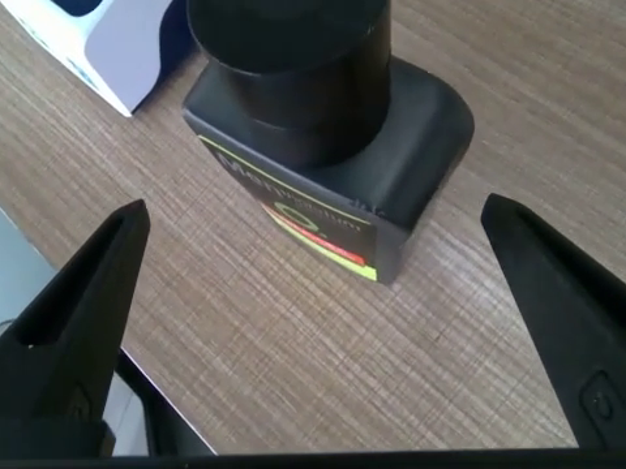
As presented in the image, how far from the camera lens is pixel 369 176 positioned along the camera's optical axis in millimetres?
91

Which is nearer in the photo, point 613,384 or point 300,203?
point 613,384

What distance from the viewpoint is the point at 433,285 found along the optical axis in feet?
0.609

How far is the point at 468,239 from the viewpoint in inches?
7.42

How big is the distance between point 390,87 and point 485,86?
0.445 ft

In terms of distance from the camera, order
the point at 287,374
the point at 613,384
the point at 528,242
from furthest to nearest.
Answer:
1. the point at 287,374
2. the point at 528,242
3. the point at 613,384

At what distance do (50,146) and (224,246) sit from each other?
12.3cm

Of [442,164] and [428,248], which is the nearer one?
[442,164]

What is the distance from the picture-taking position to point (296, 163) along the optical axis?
91 mm

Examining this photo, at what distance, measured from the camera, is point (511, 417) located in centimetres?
17.0

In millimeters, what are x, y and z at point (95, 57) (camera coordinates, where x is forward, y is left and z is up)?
(181, 97, 79)

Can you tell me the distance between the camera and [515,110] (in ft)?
0.653

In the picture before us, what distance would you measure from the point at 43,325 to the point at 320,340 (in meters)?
0.125

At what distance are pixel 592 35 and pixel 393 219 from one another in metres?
0.175

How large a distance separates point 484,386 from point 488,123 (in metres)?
0.115

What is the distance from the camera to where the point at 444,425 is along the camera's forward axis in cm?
17.1

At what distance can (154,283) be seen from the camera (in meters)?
0.200

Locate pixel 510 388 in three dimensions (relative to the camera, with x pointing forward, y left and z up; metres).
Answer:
(0.172, -0.077, -0.061)

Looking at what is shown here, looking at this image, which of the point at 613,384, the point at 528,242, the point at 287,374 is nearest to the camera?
the point at 613,384

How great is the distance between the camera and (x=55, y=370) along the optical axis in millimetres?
67

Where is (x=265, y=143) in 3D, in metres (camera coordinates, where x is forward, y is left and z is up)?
(0.089, 0.010, 0.019)

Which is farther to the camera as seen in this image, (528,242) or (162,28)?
(162,28)

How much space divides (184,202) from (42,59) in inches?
5.51
